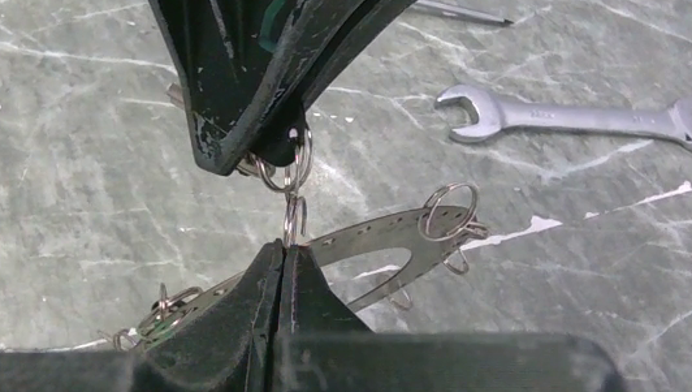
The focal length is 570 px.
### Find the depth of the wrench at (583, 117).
Approx. 40.2 cm

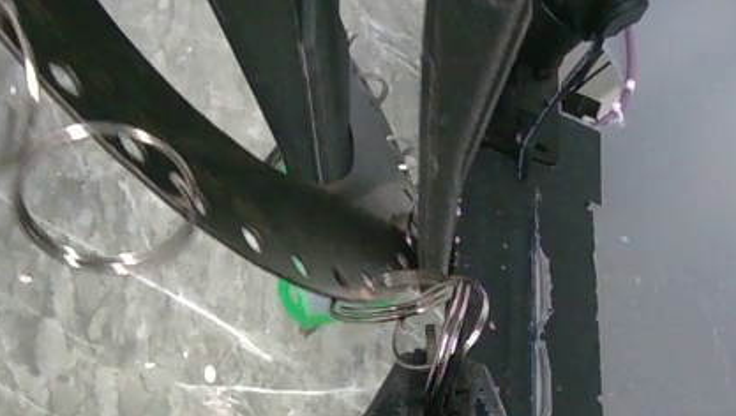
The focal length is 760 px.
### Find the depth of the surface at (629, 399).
Approx. 49.6 cm

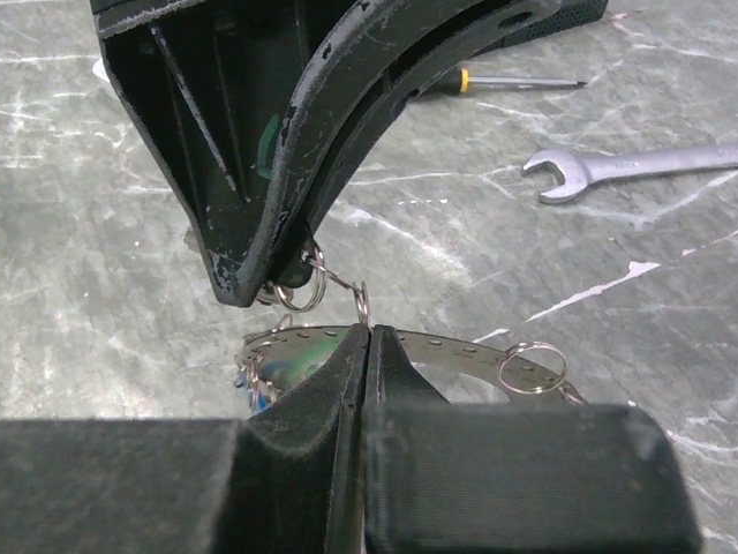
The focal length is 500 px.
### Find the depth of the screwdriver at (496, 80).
Approx. 39.3 cm

